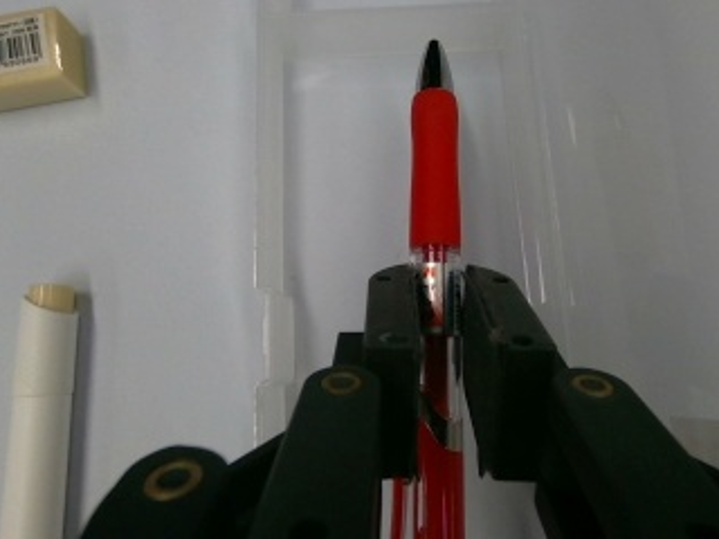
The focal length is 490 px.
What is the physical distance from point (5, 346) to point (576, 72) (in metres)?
0.18

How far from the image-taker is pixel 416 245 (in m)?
0.10

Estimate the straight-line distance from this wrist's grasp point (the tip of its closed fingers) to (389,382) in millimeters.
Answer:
43

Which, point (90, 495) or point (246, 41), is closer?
point (90, 495)

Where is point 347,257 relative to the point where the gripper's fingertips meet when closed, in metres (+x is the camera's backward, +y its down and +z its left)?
(-0.025, -0.010, 0.019)

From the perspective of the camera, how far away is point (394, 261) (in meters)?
0.14

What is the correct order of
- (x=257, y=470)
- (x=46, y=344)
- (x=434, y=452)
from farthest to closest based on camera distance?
(x=46, y=344), (x=434, y=452), (x=257, y=470)

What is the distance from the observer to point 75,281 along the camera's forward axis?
0.14m

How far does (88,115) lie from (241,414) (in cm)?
10.0

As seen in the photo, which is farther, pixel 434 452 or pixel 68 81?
pixel 68 81

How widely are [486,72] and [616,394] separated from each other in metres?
0.11

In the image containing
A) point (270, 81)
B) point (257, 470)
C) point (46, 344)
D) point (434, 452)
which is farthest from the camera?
point (270, 81)

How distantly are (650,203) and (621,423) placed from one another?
9.8cm

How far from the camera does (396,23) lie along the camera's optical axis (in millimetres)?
149

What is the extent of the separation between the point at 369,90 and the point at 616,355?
0.337 feet

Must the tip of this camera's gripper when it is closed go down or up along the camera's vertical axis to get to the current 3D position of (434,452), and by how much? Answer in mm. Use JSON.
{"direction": "down", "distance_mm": 26}

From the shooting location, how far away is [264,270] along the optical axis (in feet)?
0.45

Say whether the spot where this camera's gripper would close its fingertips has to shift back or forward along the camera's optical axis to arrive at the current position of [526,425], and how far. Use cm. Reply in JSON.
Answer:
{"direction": "back", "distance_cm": 4.2}

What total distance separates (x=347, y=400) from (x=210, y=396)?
0.08m

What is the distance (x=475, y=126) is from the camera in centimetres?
14.1

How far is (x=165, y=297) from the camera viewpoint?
0.14 meters

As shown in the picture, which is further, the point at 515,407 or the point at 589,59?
the point at 589,59

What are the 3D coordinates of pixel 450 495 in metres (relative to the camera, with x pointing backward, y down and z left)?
(-0.086, 0.040, -0.016)

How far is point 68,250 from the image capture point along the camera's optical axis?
0.14 m

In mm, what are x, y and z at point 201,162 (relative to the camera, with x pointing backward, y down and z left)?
(-145, -31, 46)

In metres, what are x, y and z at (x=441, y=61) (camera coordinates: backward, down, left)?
(-0.107, -0.046, -0.018)

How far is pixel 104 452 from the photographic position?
0.13 meters
